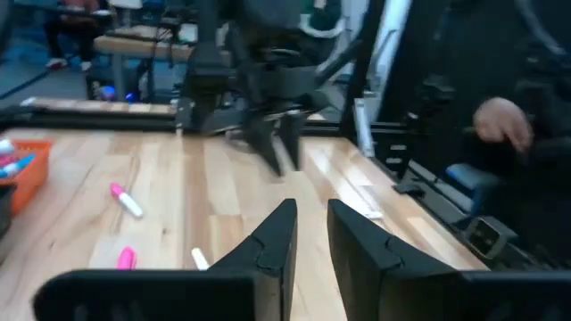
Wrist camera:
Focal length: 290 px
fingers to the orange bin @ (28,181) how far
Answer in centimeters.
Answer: 41.9
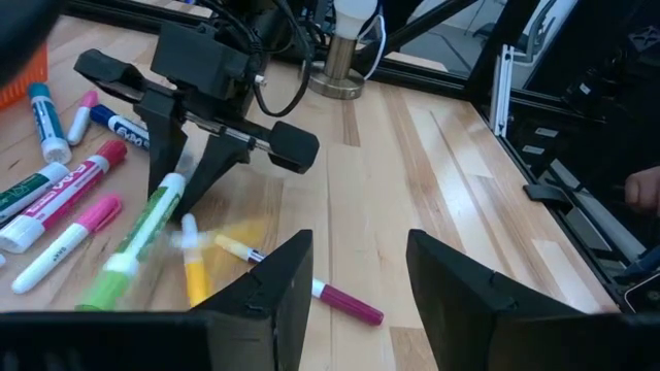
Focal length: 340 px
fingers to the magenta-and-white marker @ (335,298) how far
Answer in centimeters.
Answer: 14.1
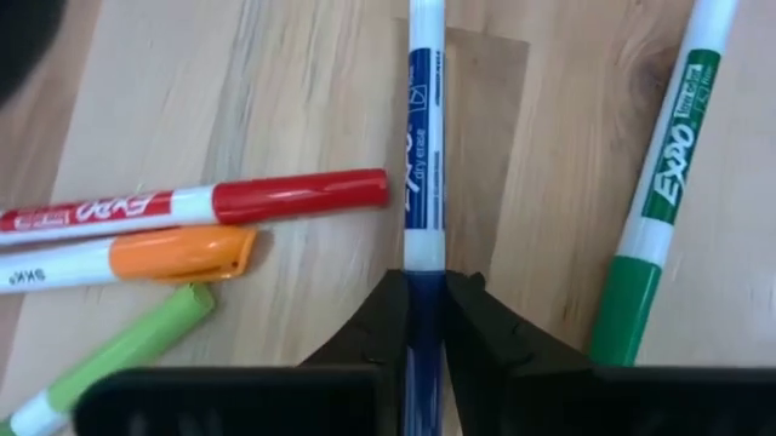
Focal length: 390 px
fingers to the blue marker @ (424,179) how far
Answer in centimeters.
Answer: 3.1
